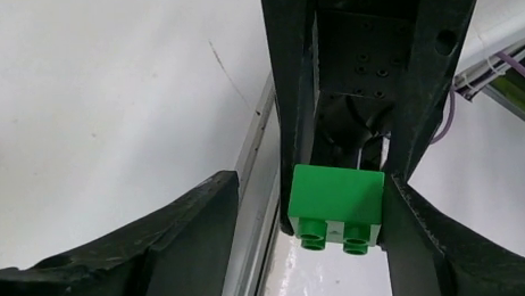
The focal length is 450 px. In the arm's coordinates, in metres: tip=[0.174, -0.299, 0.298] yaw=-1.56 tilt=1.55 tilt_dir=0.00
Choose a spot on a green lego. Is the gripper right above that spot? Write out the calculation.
Green lego: pixel (336, 202)
Going straight down, the gripper lands at: (291, 198)
Offset right in the picture ≈ 0.014 m
Offset up in the picture ≈ 0.000 m
Picture right, in the arm's axes = (cos(yaw), sin(yaw)) = (cos(-1.56), sin(-1.56)) = (0.011, -1.000)
Picture up, in the arm's axes = (-sin(yaw), cos(yaw)) = (1.000, 0.011)
Move = offset right × picture right + offset up × picture up = 0.014 × (0.011, -1.000) + 0.000 × (1.000, 0.011) = (0.000, -0.014) m
Goal = tip + move = (0.174, -0.299) + (0.000, -0.014) = (0.174, -0.313) m
Distance to move = √(0.000² + (-0.014)²) = 0.014 m
Lined up (within 0.02 m)? 0.014 < 0.02, so yes
